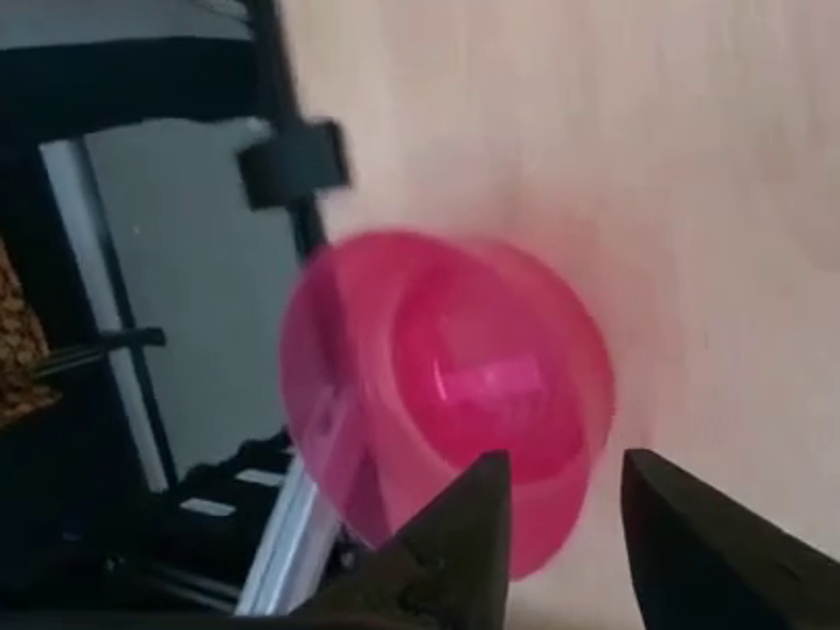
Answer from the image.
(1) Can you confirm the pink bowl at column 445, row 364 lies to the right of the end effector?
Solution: no
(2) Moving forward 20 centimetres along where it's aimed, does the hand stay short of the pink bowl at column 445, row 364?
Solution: no
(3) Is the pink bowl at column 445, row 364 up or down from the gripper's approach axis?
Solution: down
